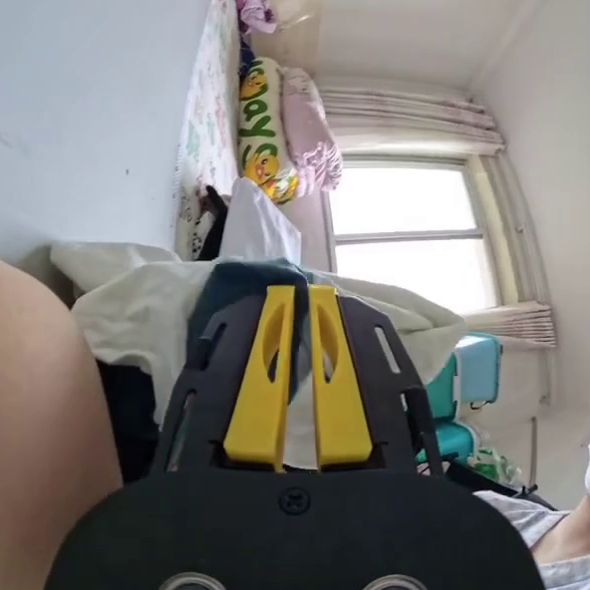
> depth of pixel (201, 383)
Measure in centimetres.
Roughly 7.8 cm.
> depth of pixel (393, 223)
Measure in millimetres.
Roughly 2248 mm.
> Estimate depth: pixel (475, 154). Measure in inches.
Roughly 85.6 in.
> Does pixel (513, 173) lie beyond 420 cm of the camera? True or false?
False.
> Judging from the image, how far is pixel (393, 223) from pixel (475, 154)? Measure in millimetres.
Roughly 1196 mm.
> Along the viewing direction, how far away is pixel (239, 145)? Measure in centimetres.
Roughly 140.2 cm.
